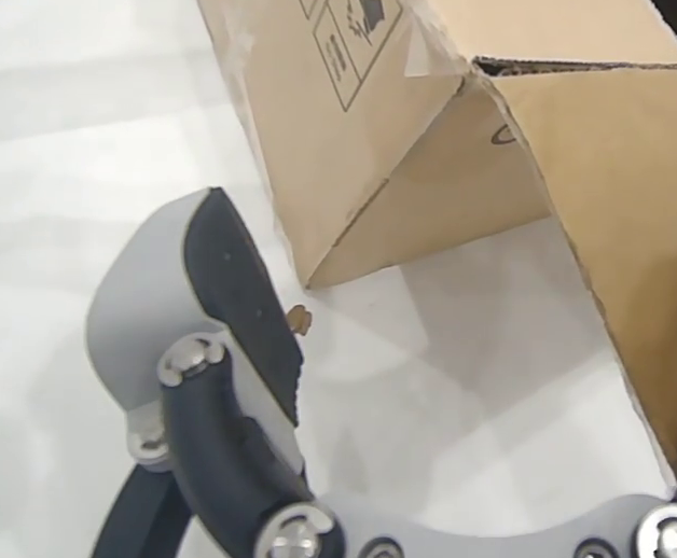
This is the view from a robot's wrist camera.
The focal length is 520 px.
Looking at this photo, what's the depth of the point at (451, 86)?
121 millimeters
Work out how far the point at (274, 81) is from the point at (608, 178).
153 millimeters
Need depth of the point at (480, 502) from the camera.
251 millimeters
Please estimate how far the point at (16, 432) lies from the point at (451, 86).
191 millimeters
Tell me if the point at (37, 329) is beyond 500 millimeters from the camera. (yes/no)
no
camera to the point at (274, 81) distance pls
220 millimeters
